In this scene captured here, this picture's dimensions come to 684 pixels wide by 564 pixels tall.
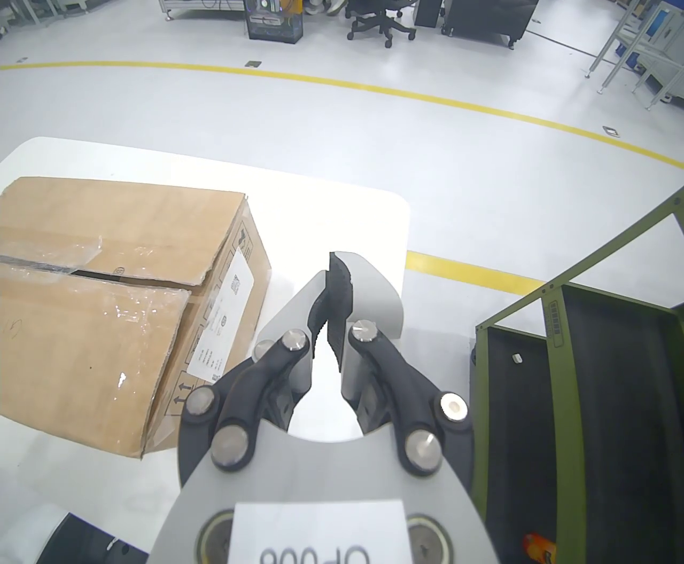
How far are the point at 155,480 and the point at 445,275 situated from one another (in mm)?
1121

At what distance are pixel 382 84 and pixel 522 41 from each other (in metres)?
2.113

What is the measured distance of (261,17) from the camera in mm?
2117

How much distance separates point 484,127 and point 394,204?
1.761 meters

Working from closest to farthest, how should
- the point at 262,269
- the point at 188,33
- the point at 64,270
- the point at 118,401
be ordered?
the point at 118,401 → the point at 64,270 → the point at 262,269 → the point at 188,33

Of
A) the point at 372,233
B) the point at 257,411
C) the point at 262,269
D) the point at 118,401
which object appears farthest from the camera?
the point at 372,233

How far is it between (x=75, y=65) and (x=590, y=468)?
3944 mm

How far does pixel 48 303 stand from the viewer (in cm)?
21.0

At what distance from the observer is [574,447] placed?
428 millimetres

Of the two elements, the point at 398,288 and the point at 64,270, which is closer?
the point at 64,270

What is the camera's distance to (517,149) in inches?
61.88

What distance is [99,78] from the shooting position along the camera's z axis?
195.0 cm

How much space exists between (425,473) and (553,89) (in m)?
3.207

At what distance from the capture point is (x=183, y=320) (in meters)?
0.213

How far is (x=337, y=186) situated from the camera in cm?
50.3

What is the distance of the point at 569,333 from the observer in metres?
0.522

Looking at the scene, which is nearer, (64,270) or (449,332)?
(64,270)

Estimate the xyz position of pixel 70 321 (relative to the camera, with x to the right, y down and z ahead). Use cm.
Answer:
(-21.0, 3.6, 20.2)

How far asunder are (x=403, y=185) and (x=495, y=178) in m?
0.569

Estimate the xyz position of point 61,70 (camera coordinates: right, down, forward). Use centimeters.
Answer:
(-240.8, -187.9, 206.9)

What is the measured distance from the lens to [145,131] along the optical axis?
1.593 metres

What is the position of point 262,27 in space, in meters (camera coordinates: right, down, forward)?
(-0.585, -2.235, 2.170)

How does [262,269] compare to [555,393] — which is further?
[555,393]
